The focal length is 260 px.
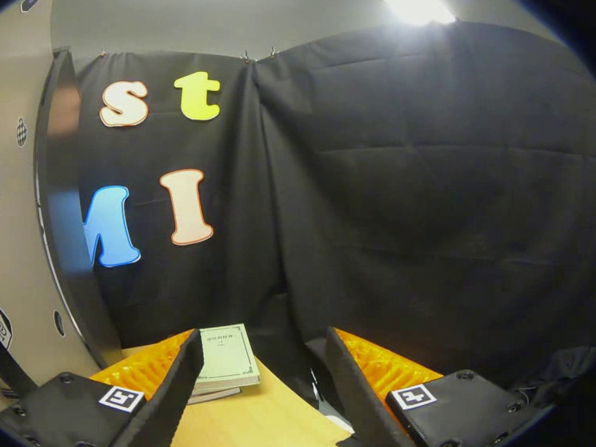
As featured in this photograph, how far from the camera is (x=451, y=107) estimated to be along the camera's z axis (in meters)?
0.573

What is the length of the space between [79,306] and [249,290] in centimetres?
76.6

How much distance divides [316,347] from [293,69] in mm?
1296

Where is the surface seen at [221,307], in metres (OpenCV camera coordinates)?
(-0.323, 0.415, 0.991)

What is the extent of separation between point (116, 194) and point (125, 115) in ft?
1.132

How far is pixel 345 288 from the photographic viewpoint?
33.30 inches

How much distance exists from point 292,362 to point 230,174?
0.997m

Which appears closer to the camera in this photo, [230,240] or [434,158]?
[434,158]

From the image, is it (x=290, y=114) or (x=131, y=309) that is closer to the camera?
(x=131, y=309)

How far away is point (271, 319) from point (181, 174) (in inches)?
30.93

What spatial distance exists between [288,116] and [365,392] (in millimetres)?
987

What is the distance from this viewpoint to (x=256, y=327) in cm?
103.9

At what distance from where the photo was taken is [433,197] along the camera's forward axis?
0.645 metres

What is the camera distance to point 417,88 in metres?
0.626

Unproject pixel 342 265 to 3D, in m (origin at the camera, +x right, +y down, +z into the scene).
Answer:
(0.155, 0.163, 0.844)

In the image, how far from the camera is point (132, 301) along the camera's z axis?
2.379 ft

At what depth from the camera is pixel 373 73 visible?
0.699 metres

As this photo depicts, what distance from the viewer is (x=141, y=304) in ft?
2.455

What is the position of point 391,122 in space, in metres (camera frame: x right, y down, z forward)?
(0.304, -0.356, 0.691)

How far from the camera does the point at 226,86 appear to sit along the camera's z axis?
0.954m

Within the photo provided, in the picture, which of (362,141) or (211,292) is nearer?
(362,141)
